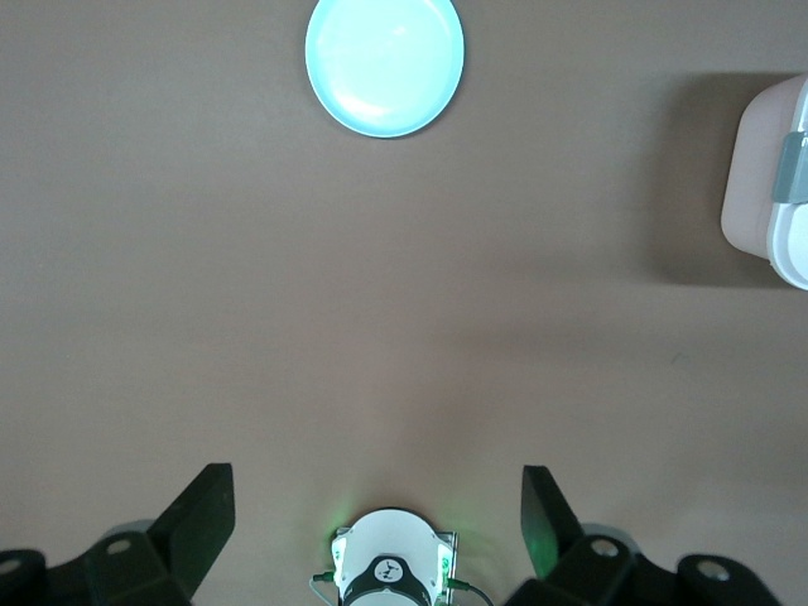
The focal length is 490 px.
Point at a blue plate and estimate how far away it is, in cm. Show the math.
Location: (383, 57)
Opposite edges: (307, 68), (461, 68)
Apparent size = 461 - 307 = 154 px
True size: about 18.1 cm
Depth = focal length * true size / apparent size = 490 * 18.1 / 154 = 57.6 cm
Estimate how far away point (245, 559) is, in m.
0.79
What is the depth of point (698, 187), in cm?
60.9
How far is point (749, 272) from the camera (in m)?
0.63
